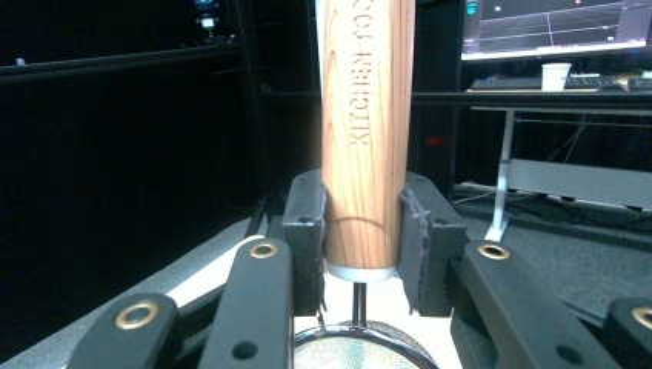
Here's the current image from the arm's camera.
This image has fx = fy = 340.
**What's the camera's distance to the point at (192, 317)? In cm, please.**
6.4

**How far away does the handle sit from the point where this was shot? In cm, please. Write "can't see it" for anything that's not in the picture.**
8.8

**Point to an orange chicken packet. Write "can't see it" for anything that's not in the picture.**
can't see it

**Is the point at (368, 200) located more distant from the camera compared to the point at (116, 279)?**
no

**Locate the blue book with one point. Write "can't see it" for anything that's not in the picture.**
can't see it

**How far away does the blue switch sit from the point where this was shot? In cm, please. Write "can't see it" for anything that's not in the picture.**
can't see it

